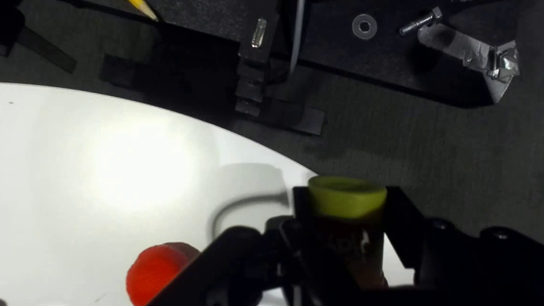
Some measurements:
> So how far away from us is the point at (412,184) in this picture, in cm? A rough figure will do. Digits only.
109
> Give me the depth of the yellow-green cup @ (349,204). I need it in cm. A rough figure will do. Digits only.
15
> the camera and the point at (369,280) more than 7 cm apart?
yep
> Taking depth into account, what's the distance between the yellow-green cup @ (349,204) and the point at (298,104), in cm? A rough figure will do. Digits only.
97
